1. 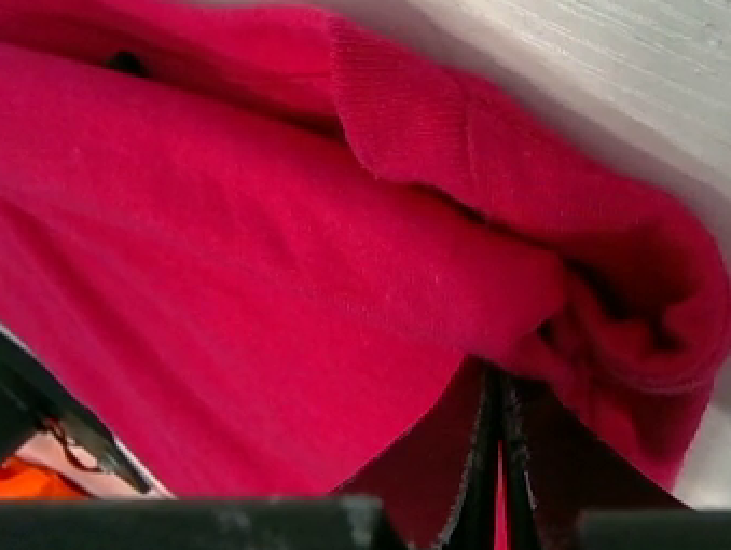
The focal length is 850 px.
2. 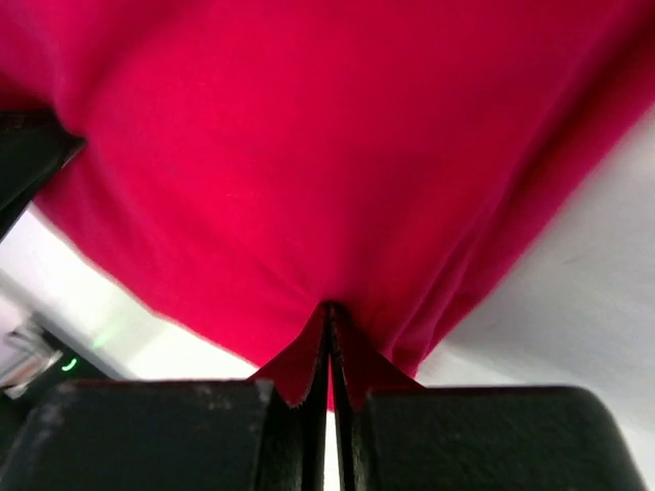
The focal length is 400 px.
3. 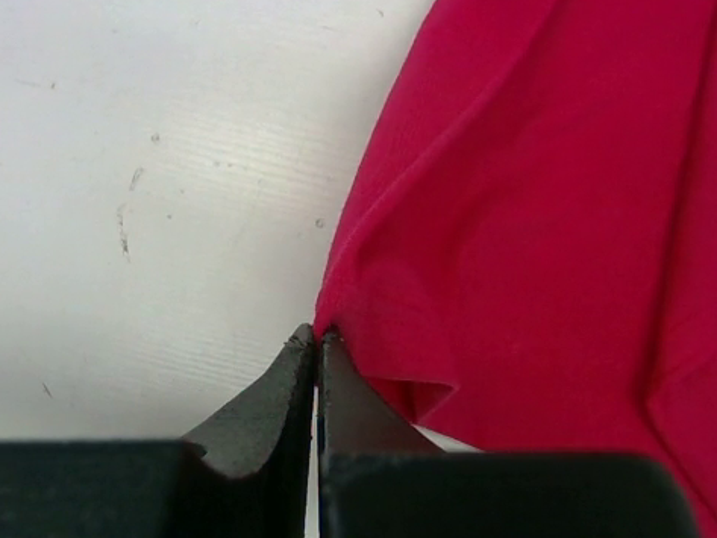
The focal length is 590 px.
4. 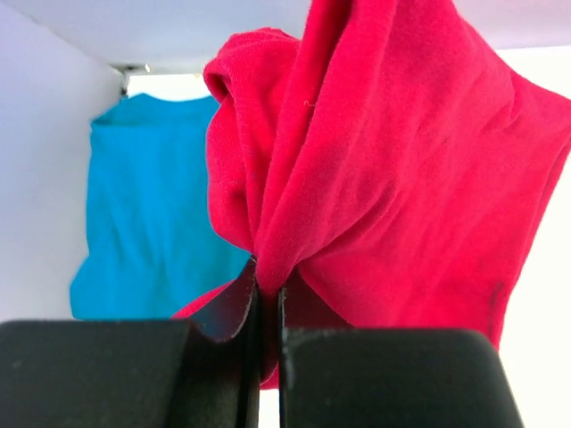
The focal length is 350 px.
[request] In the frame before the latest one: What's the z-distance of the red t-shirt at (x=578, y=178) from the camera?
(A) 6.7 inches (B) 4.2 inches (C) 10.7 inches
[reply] (C) 10.7 inches
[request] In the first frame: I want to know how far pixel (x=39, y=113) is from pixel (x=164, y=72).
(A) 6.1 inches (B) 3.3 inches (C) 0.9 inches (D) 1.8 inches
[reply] (C) 0.9 inches
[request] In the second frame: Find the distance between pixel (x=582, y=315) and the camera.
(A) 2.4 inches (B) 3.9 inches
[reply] (B) 3.9 inches
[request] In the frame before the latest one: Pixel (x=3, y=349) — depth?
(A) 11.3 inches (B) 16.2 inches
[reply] (A) 11.3 inches
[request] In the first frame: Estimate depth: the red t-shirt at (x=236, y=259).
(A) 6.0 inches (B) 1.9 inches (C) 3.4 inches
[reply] (A) 6.0 inches
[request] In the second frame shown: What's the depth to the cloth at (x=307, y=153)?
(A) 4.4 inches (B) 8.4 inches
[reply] (A) 4.4 inches
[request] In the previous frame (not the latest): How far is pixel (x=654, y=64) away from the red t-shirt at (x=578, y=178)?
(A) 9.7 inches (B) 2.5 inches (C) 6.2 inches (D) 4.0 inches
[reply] (B) 2.5 inches
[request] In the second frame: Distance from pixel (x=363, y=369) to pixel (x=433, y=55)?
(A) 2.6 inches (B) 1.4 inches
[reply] (A) 2.6 inches
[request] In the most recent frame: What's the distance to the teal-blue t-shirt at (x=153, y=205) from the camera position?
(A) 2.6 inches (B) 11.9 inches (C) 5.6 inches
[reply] (B) 11.9 inches
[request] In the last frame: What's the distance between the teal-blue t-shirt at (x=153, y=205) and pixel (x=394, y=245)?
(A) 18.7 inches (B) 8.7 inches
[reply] (B) 8.7 inches
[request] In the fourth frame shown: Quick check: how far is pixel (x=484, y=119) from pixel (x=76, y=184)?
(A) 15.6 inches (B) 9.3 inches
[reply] (A) 15.6 inches
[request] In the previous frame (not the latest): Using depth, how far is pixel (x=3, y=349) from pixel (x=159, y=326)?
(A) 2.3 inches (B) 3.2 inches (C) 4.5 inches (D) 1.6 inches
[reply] (B) 3.2 inches
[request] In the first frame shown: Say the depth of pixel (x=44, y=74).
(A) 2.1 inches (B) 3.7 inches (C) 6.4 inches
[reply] (C) 6.4 inches
